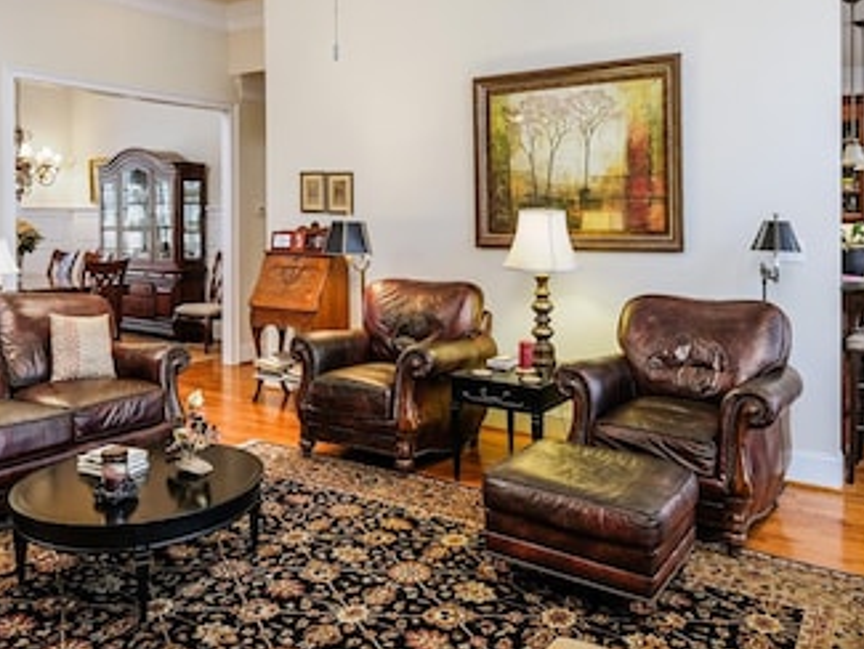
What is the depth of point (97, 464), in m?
3.14
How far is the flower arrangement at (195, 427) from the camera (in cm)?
322.1
